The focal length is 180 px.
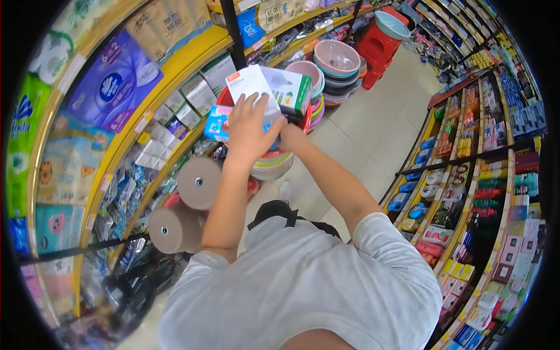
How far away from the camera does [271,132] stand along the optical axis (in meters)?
0.356

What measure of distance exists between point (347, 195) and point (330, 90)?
101.0 centimetres

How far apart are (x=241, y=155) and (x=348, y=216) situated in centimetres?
26.5

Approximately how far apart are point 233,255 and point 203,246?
77 millimetres

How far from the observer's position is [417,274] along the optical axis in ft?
0.557

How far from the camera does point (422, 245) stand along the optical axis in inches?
26.46

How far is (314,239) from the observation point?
0.366 metres

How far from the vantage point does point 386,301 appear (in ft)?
0.514

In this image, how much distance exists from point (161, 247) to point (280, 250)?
29.75 inches

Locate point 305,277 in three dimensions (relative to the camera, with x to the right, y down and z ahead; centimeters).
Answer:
(4.0, 14.2, 22.7)

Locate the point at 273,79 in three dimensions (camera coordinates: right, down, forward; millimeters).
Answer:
(-14, -324, 514)

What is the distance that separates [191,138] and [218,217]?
62.2 cm

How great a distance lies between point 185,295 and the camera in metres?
0.197

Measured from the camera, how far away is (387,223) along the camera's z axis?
0.967 ft

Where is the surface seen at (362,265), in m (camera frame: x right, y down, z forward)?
(0.130, 0.132, 0.228)

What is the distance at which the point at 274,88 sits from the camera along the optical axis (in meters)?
0.518

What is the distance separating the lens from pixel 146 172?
0.690m

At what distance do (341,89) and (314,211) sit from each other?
3.085 ft
